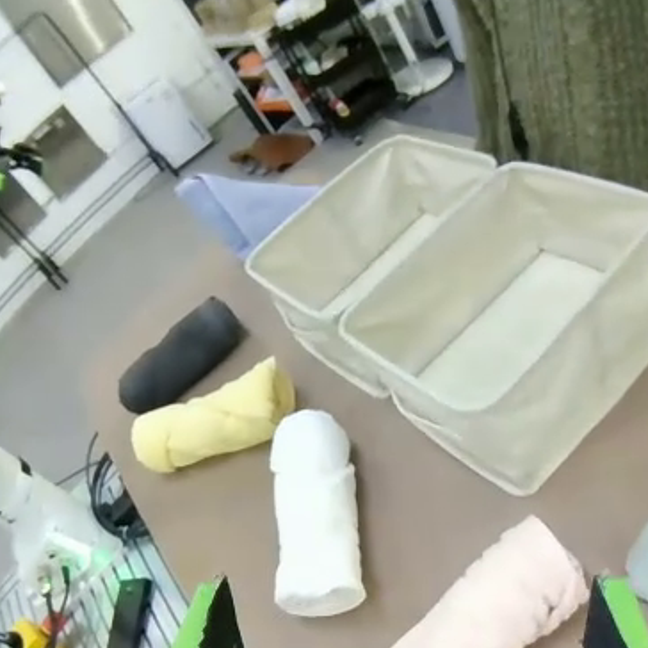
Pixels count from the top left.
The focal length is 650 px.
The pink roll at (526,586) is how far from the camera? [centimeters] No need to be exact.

~48 cm

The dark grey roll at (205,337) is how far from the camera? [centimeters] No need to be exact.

~89 cm

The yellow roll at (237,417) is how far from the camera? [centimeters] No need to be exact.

~75 cm

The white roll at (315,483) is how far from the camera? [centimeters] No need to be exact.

~63 cm

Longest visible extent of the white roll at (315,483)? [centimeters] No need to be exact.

~21 cm

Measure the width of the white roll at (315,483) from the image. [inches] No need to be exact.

~3 in

